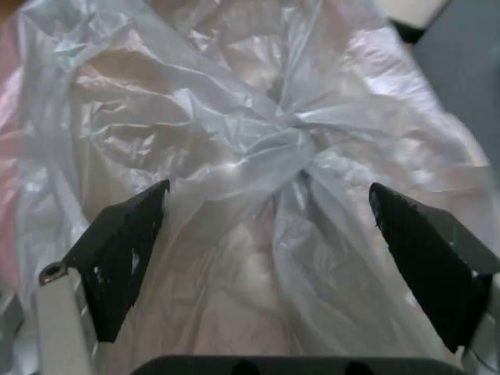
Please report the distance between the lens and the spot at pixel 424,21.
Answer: 829 mm
